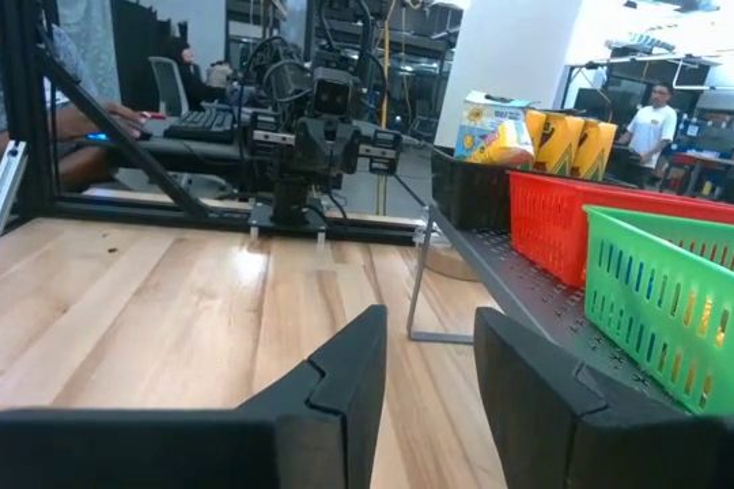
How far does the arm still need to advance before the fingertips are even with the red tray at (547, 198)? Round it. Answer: 18 centimetres.
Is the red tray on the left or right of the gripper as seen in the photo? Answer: Right.
